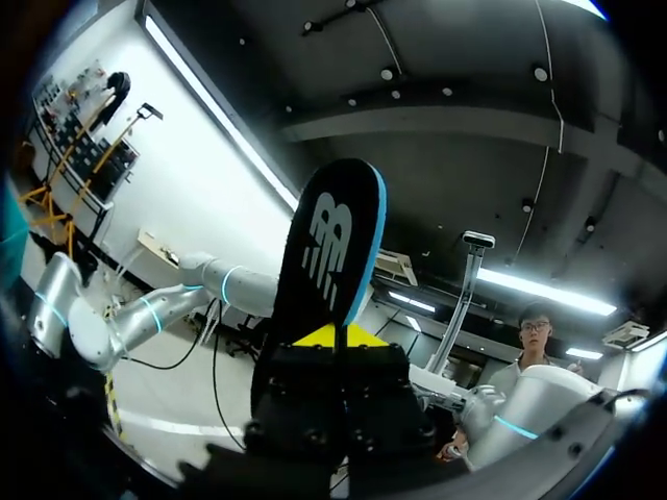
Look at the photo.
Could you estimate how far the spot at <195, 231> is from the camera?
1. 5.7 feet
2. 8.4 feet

2. 8.4 feet

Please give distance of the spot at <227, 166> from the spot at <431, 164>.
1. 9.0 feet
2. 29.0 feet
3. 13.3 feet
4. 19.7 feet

1. 9.0 feet

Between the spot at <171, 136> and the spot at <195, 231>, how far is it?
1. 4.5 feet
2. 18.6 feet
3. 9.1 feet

1. 4.5 feet

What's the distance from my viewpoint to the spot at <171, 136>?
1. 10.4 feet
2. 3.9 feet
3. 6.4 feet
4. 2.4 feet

3. 6.4 feet

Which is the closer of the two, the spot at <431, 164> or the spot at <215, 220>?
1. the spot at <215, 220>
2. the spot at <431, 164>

2. the spot at <431, 164>

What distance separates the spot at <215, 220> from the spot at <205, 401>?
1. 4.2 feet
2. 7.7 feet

2. 7.7 feet

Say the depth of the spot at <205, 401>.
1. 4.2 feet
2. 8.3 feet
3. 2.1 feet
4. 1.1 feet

1. 4.2 feet

